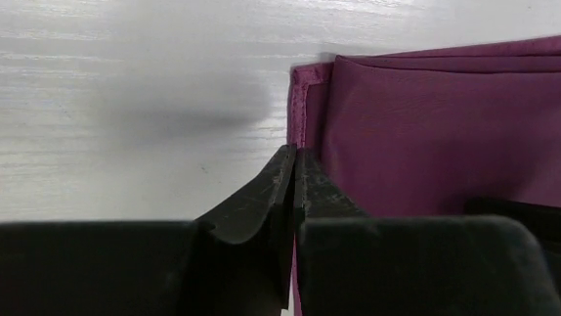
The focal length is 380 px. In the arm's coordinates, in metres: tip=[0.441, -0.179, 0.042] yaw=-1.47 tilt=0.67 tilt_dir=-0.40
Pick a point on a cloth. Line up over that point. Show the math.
Cloth: at (420, 131)
Where the gripper would land: (276, 130)
Error right in the image ≈ 0.079 m
Error up in the image ≈ -0.012 m
Image right, in the arm's axes = (cos(yaw), sin(yaw)) = (cos(-1.47), sin(-1.47)) = (0.101, -0.995)
Image up, in the arm's axes = (-sin(yaw), cos(yaw)) = (0.995, 0.101)
Move = error right · image right + error up · image up = 0.079 · (0.101, -0.995) + (-0.012) · (0.995, 0.101) = (-0.004, -0.080) m
Target = tip + move = (0.441, -0.179) + (-0.004, -0.080) = (0.437, -0.259) m
Distance to move = √((-0.004)² + (-0.080)²) = 0.080 m
Lined up to begin with (within 0.02 m)? 0.080 ≥ 0.02, so no
